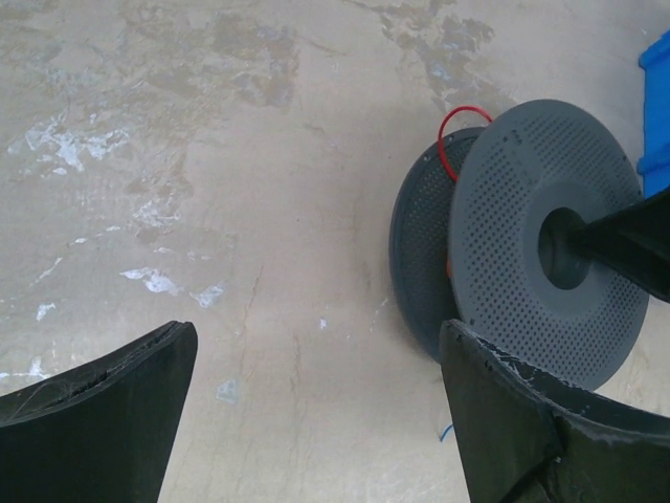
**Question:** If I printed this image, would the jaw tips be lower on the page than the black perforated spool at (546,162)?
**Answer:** Yes.

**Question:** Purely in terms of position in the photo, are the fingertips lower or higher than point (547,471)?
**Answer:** The fingertips are higher in the photo.

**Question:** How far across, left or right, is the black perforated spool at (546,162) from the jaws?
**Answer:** Should be 14.2 cm right.

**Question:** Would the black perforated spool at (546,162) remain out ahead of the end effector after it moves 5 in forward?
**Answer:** Yes.

